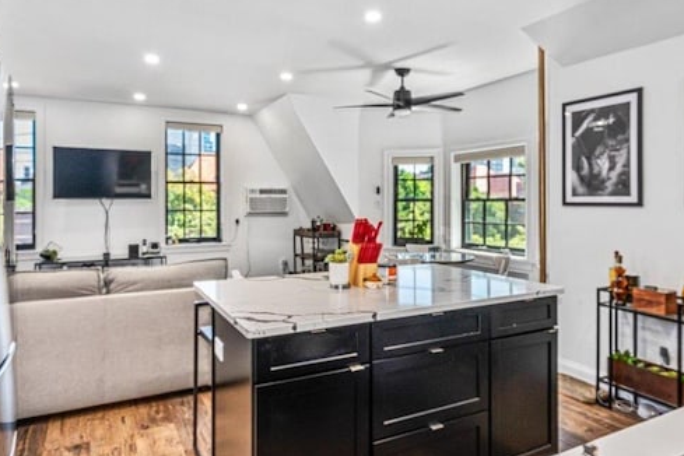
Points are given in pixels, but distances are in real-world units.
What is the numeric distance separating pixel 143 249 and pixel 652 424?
254 inches

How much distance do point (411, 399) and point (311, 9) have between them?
8.47 ft

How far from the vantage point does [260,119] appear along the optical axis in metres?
6.97

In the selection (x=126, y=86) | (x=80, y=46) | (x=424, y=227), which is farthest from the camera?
(x=424, y=227)

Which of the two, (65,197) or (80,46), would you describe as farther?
(65,197)

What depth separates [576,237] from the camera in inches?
148

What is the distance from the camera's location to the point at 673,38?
9.92ft

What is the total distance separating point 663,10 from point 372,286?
2.53m

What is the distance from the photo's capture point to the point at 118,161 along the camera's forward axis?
6.37m

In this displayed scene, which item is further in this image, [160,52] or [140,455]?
[160,52]

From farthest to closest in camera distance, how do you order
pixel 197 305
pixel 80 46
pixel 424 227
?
1. pixel 424 227
2. pixel 80 46
3. pixel 197 305

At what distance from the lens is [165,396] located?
352cm

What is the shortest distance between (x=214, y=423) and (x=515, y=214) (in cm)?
420

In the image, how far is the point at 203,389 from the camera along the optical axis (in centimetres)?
357

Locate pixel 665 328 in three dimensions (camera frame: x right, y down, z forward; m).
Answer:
(2.15, 0.66, 3.23)

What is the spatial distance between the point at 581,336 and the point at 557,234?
82 centimetres

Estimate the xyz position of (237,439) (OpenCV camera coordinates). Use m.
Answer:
(-0.43, 0.86, 2.00)

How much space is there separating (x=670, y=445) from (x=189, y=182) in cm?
676

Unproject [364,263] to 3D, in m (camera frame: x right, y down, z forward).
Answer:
(0.12, 0.19, 2.57)

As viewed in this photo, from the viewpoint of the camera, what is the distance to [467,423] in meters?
2.30

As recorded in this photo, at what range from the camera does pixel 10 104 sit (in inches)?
80.5

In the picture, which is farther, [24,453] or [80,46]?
[80,46]

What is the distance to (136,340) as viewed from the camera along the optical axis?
330cm
